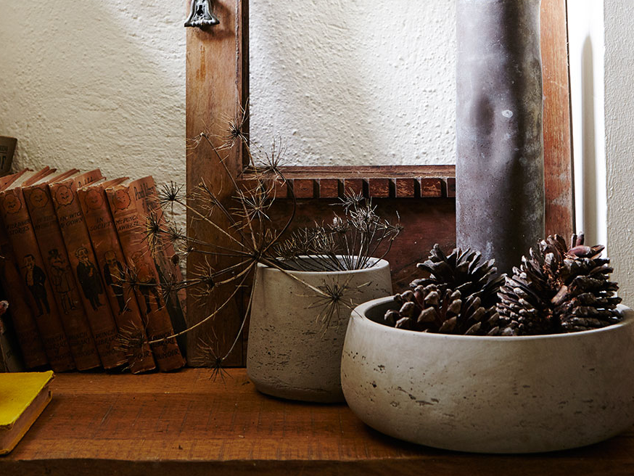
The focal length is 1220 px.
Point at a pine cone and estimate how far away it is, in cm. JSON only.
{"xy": [559, 290], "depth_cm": 108.1}
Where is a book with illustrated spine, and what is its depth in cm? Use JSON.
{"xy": [35, 271], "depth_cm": 127.4}
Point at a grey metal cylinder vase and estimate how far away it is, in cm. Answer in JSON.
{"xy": [499, 129], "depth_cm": 121.3}
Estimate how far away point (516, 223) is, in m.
1.212
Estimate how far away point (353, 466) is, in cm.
104.8
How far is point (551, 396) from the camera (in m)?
1.021
